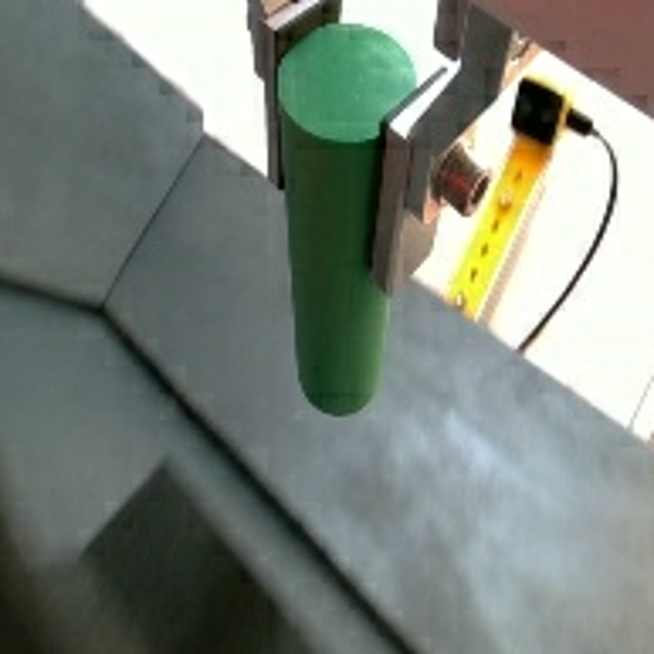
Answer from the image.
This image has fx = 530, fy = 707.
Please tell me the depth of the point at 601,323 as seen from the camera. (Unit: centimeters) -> Around 47.6 centimeters
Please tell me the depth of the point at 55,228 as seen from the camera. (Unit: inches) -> Around 15.1 inches
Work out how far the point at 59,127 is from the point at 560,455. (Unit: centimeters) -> Around 40.5 centimeters
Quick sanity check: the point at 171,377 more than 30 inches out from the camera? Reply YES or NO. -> NO
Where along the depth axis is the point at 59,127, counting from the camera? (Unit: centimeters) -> Around 39.9 centimeters
